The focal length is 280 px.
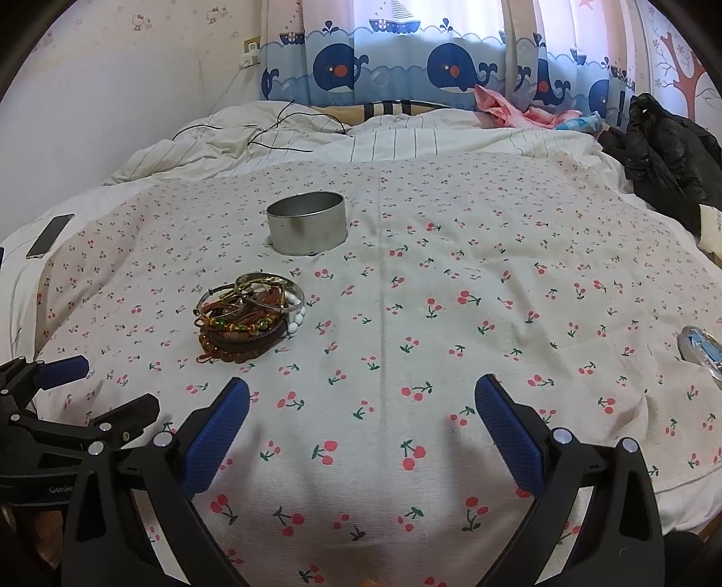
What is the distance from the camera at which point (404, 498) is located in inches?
4.15

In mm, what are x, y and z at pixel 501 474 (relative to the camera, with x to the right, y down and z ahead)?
(69, 85, 106)

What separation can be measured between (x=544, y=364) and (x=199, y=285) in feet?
1.135

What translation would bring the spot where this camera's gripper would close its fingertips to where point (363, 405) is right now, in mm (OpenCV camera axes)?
(-1, 22, 22)

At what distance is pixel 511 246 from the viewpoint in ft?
0.918

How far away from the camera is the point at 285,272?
0.282 meters

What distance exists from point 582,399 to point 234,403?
191mm

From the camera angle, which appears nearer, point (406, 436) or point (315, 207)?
point (406, 436)

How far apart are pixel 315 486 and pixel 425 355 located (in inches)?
4.23

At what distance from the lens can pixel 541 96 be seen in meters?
0.746

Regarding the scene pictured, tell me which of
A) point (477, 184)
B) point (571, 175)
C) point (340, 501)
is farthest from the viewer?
point (571, 175)

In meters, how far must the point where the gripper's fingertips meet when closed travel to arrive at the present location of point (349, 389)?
0.037

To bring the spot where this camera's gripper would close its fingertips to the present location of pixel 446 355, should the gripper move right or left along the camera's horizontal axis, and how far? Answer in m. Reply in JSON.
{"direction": "right", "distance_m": 0.055}

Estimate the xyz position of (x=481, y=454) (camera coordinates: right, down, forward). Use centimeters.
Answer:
(6.1, 7.8, 11.8)

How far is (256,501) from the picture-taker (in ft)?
0.347

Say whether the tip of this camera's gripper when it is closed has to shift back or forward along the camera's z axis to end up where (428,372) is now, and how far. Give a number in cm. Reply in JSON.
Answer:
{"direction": "forward", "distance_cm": 3.8}

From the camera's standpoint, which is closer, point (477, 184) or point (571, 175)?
point (477, 184)

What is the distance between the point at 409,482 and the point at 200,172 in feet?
3.020

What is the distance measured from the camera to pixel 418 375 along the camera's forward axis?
0.548ft

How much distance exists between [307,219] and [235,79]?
117.3cm

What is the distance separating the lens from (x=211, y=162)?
71.9cm

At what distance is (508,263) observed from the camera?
24.6 cm

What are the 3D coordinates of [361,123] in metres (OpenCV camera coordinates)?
(-0.005, -0.690, 0.908)

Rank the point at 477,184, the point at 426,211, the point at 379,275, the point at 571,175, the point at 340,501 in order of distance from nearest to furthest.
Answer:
1. the point at 340,501
2. the point at 379,275
3. the point at 426,211
4. the point at 477,184
5. the point at 571,175

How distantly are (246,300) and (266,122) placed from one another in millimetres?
959

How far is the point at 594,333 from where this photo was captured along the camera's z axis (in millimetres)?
168

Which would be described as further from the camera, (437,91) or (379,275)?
(437,91)
